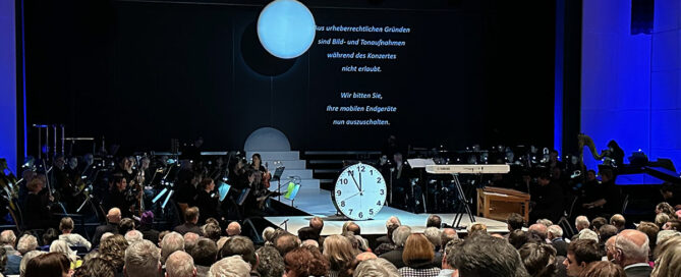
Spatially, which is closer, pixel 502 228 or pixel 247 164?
pixel 502 228

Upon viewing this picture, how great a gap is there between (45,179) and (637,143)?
1172 centimetres

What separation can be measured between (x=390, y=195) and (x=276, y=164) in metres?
4.26

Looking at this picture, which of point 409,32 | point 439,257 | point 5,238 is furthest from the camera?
point 409,32

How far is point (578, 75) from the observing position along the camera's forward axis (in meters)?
17.0

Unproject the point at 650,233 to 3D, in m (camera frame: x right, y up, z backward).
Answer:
(2.38, -0.73, -6.23)

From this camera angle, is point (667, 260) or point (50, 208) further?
point (50, 208)

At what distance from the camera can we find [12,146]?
15.1 metres

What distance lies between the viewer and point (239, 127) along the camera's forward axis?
1870 centimetres

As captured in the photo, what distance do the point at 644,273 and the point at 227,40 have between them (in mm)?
14805

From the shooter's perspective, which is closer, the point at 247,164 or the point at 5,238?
the point at 5,238

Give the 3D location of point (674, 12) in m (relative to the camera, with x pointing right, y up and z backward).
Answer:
(6.55, 2.46, -15.95)

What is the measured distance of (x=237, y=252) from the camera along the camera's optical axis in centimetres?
504

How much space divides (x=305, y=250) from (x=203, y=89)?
14.3 meters

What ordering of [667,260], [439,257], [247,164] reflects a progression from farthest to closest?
[247,164], [439,257], [667,260]

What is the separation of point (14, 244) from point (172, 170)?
23.4 ft

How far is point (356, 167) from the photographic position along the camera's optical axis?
38.2 feet

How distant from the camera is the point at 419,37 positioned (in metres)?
19.0

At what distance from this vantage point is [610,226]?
7102mm

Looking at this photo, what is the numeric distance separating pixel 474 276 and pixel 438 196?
10.9m

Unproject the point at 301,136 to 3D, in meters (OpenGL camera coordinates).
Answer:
(-0.90, 0.04, -18.94)

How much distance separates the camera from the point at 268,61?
18812mm

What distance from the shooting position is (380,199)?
11.7 meters
